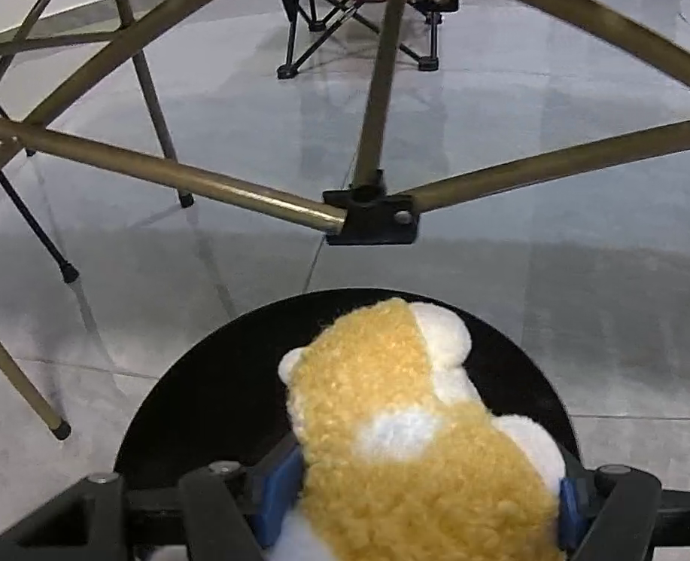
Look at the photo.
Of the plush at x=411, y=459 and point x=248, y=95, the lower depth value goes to the plush at x=411, y=459.
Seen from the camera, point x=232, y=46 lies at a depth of 139.9cm.
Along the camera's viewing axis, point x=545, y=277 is 66.0cm out.
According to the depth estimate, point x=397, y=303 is 14.1cm from the camera.
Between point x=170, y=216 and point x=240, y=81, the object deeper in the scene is point x=240, y=81.
